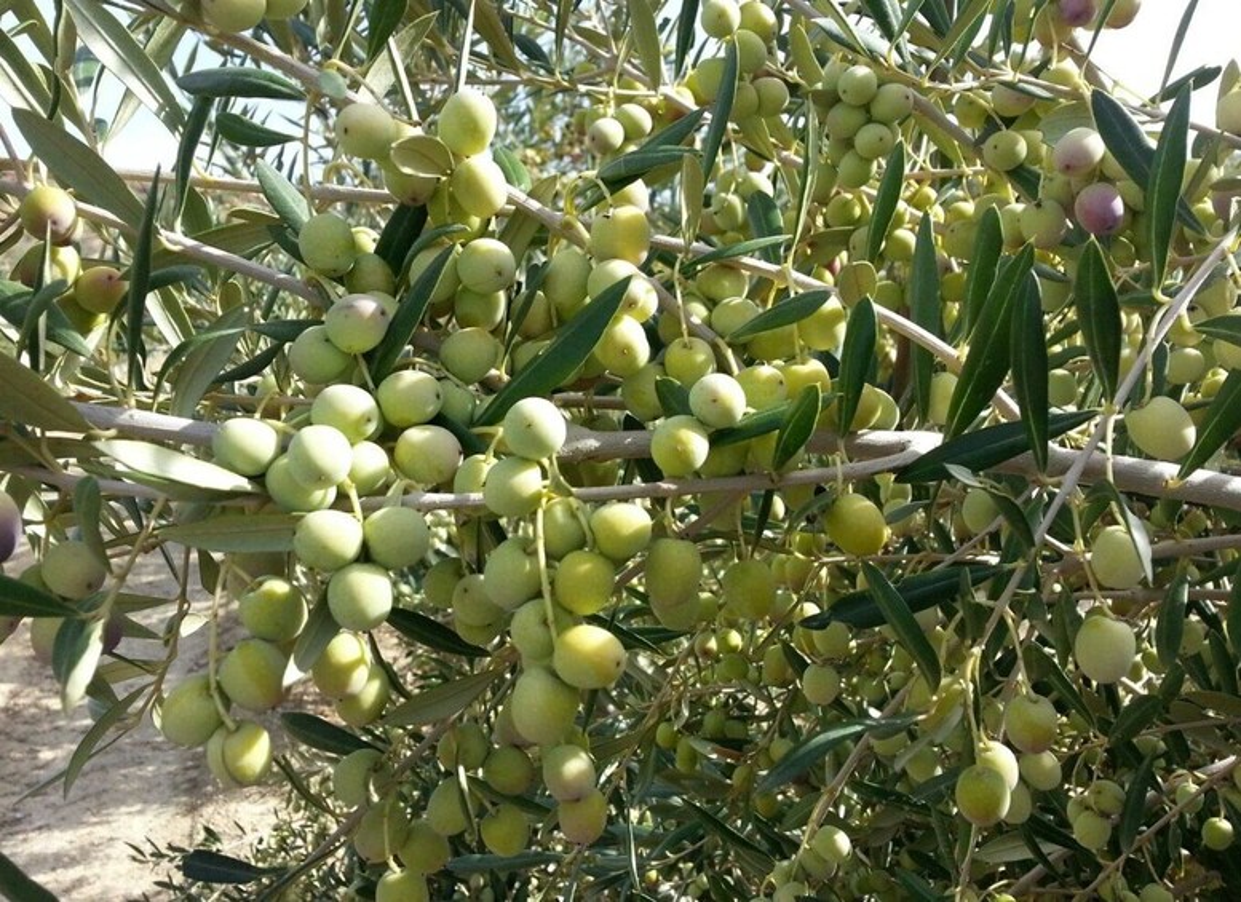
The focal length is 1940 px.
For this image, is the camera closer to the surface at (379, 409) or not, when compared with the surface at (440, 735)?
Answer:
yes
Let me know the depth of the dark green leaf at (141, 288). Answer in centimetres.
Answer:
54.6
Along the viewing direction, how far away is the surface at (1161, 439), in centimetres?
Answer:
55.7
